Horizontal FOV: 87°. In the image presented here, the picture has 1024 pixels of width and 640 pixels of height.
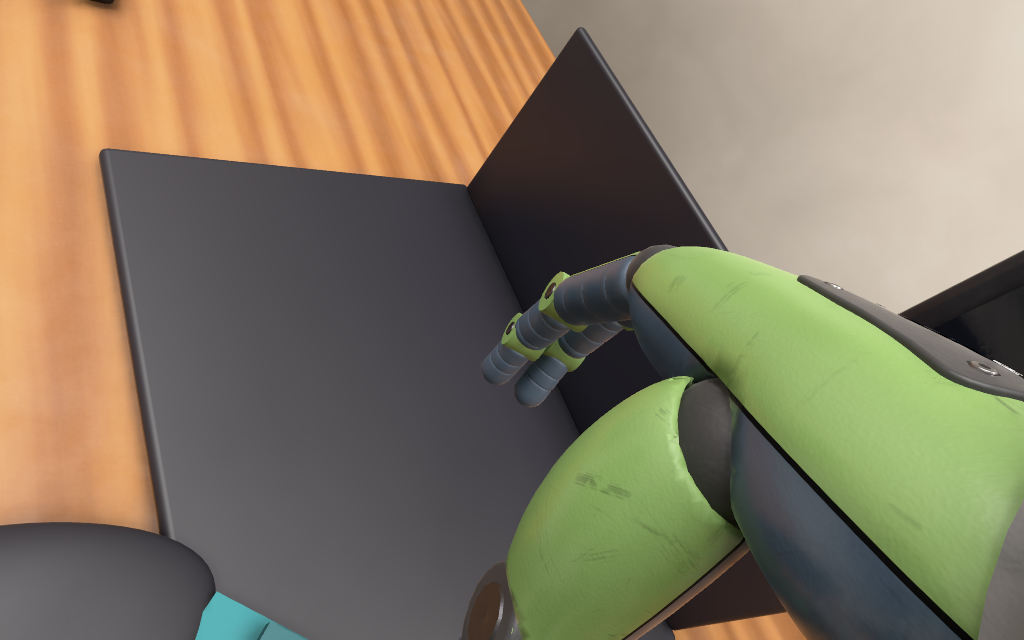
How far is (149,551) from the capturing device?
266 millimetres

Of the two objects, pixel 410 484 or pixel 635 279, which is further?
pixel 410 484

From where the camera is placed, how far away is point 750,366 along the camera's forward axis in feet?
0.24

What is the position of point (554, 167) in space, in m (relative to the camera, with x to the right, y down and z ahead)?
(0.037, -0.134, 0.473)

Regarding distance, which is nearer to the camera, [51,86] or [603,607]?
[603,607]

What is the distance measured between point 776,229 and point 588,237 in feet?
3.51

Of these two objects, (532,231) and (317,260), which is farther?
(532,231)

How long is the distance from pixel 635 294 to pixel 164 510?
0.970ft

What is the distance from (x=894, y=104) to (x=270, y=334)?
1.31m

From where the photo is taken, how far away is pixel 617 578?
81 mm

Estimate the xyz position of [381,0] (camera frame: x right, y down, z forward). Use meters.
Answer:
(-0.174, -0.426, 0.718)

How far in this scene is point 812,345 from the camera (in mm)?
70

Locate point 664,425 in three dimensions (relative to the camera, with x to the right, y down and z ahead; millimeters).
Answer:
(22, 15, 79)

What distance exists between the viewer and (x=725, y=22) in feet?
4.54

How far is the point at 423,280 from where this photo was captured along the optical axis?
0.48 metres

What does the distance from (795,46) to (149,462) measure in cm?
148.4

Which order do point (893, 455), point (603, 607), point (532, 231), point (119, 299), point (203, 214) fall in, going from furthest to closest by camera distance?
point (532, 231) > point (203, 214) > point (119, 299) > point (603, 607) > point (893, 455)

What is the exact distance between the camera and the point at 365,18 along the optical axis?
2.212ft

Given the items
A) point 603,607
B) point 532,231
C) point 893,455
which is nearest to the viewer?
point 893,455

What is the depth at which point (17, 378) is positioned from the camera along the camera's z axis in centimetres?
29.6

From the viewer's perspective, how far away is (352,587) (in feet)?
1.04

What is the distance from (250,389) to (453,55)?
579mm

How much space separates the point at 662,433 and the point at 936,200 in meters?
1.34
